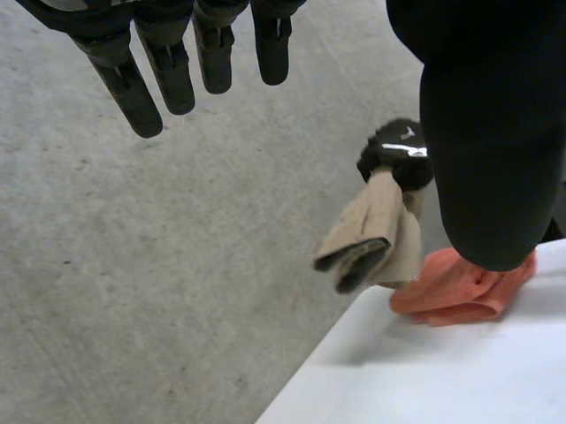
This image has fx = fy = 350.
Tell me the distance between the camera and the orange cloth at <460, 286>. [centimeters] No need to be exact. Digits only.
53
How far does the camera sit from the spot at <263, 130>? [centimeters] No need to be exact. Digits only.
92
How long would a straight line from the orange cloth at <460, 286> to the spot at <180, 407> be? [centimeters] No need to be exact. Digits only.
50
